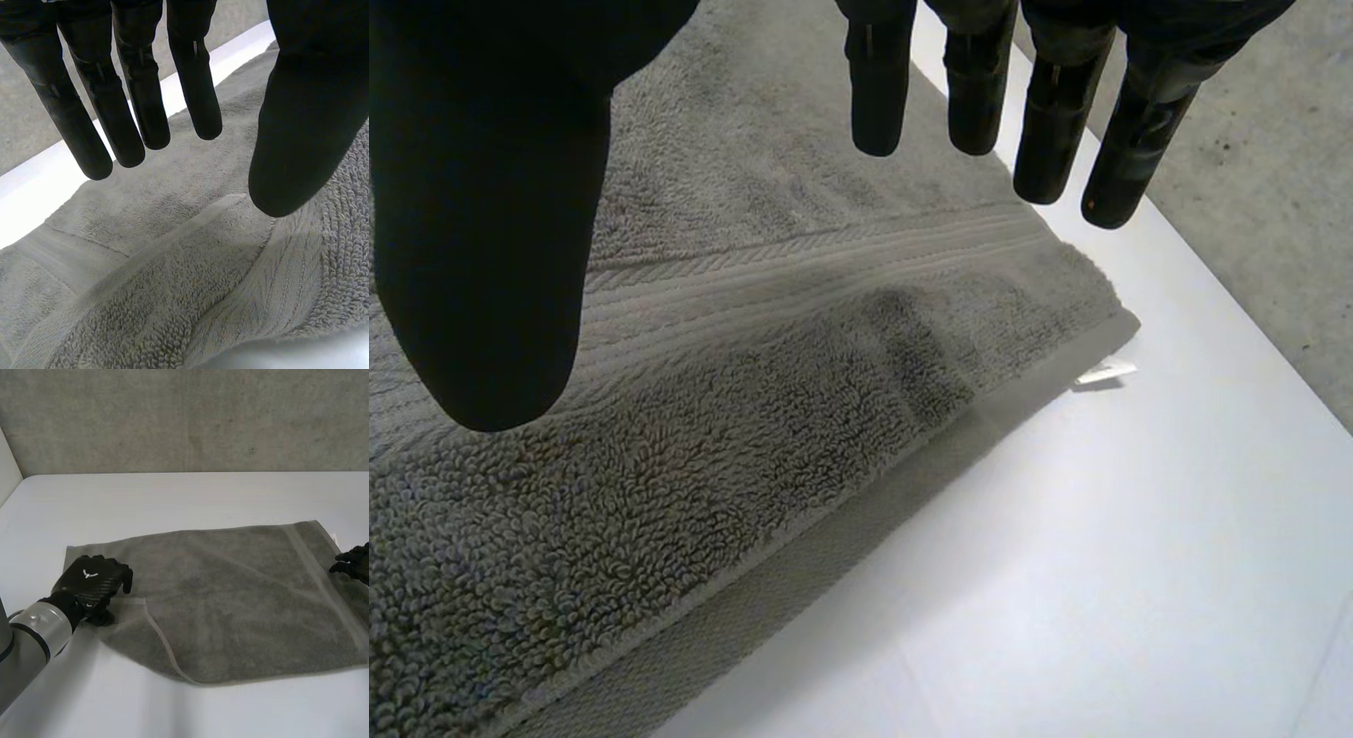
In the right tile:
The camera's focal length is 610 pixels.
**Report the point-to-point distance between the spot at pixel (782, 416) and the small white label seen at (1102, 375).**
19.4 centimeters

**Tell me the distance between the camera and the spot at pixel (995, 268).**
30.0 centimeters

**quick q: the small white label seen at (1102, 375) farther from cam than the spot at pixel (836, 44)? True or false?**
false

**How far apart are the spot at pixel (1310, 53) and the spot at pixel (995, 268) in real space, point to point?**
42.9 centimeters

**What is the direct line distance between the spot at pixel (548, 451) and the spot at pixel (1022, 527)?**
14.9 centimeters

